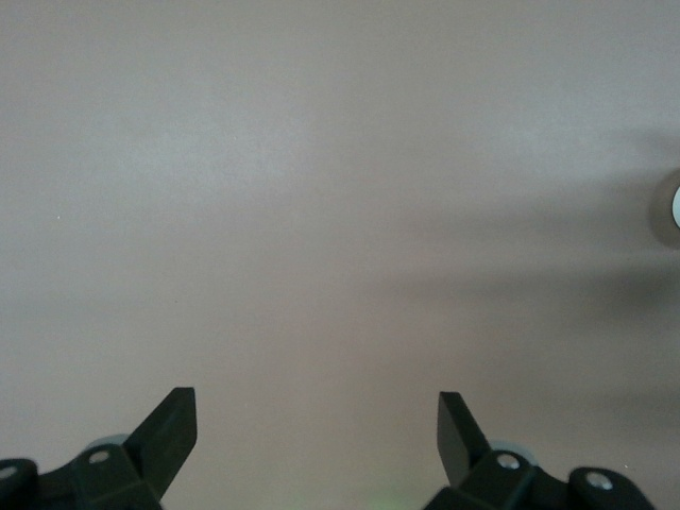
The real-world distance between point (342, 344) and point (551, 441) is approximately 36.8cm.
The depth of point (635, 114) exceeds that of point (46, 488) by 46.0cm.
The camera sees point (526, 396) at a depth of 63.5cm.
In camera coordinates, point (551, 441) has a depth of 64.7cm.
